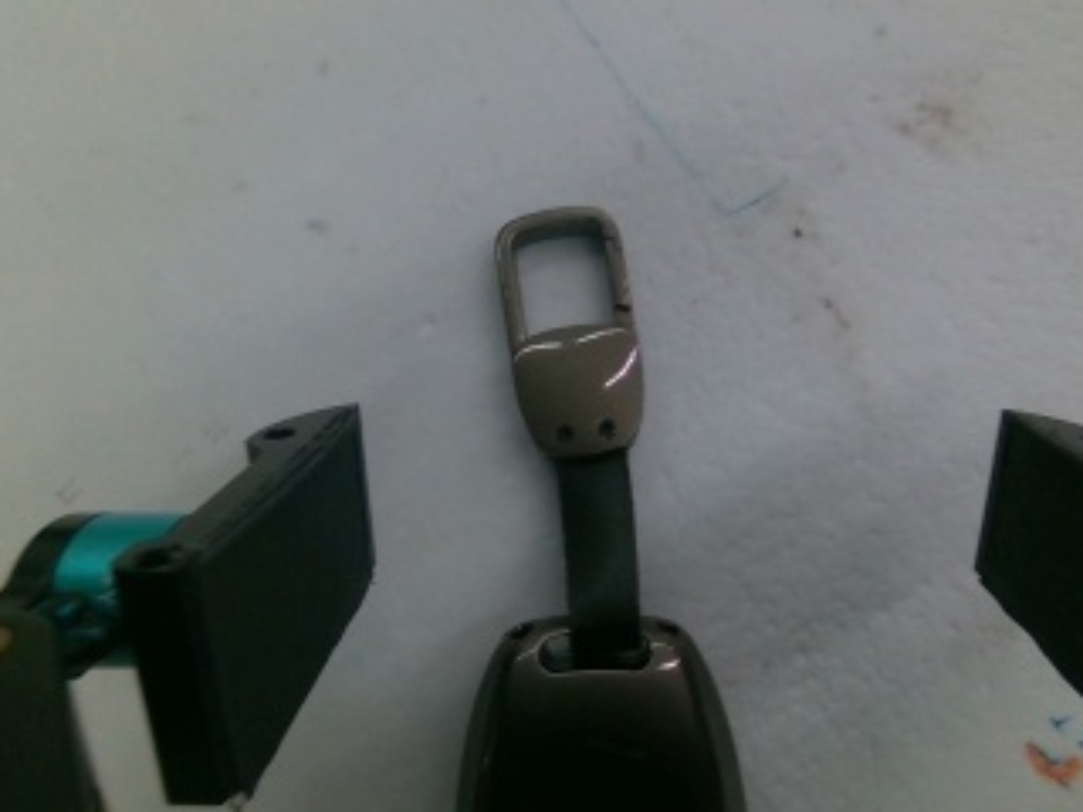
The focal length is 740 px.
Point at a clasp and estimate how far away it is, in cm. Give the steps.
Pixel: (563, 282)
Edge pixels: (511, 342), (631, 322)
Size in pixels = √((631 - 511)² + (342 - 322)²) = 122 px
Real size ≈ 2.0 cm
Depth = focal length × real size / size in pixels = 740 × 2.0 / 122 = 12.1 cm
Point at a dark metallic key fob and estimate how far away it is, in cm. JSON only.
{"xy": [600, 718], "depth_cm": 10.0}
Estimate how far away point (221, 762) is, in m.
0.06
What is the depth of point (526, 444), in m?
0.12
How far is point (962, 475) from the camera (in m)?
0.12
